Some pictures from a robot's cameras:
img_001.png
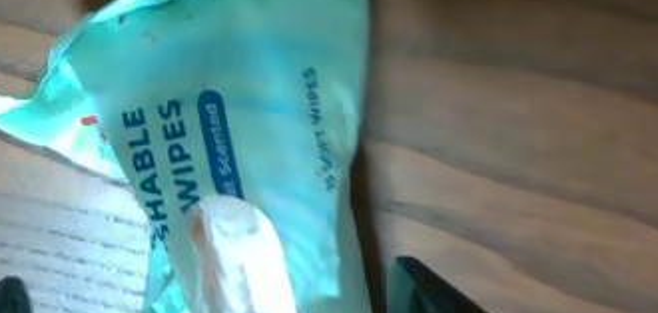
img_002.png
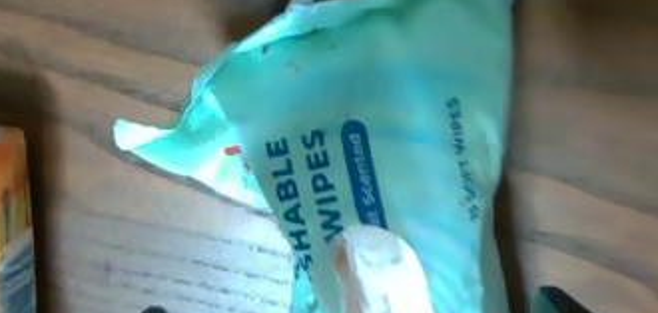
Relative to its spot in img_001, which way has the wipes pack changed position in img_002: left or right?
right

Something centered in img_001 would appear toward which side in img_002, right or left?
right

